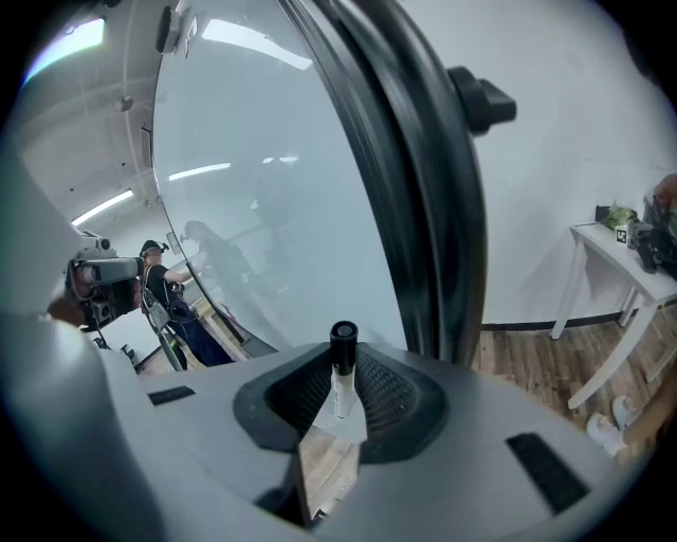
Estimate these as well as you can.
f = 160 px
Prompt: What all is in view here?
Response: A gripper holding a marker, a whiteboard, a white table with items on it, people, ceiling lights and a wood-look floor.

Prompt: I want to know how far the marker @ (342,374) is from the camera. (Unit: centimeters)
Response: 10.3cm from the camera.

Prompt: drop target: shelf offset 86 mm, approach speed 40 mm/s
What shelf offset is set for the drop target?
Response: 86 mm

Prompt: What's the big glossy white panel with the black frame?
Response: A whiteboard

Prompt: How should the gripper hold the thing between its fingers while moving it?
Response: Firm, steady grip, keep it upright

